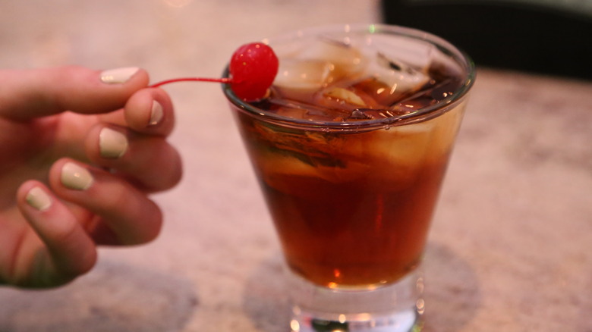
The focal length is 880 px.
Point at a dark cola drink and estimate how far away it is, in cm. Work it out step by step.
Pixel: (354, 154)
Edges: (335, 288), (372, 36)
Span in the image = sqrt((372 - 335)^2 + (288 - 36)^2) = 255 px
Actual span: about 9.5 cm
Distance from the camera = focal length * actual span / span in the image = 880 * 9.5 / 255 = 32.8 cm
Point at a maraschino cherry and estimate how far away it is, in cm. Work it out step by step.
Pixel: (246, 71)
Edges: (152, 86), (278, 65)
Span in the image = sqrt((278 - 152)^2 + (86 - 65)^2) = 128 px
Actual span: about 4.8 cm
Distance from the camera = focal length * actual span / span in the image = 880 * 4.8 / 128 = 33.0 cm
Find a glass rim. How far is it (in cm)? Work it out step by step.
Pixel: (370, 122)
Edges: (227, 97), (475, 70)
Span in the image = sqrt((475 - 227)^2 + (97 - 70)^2) = 249 px
Actual span: about 8.8 cm
Distance from the camera = focal length * actual span / span in the image = 880 * 8.8 / 249 = 31.1 cm
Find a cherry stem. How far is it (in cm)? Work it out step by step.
Pixel: (193, 79)
Edges: (150, 85), (231, 79)
Span in the image = sqrt((231 - 150)^2 + (85 - 79)^2) = 81 px
Actual span: about 3.0 cm
Distance from the camera = focal length * actual span / span in the image = 880 * 3.0 / 81 = 32.6 cm
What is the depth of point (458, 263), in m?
0.38
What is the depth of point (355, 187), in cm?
31.5
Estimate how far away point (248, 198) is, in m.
0.44
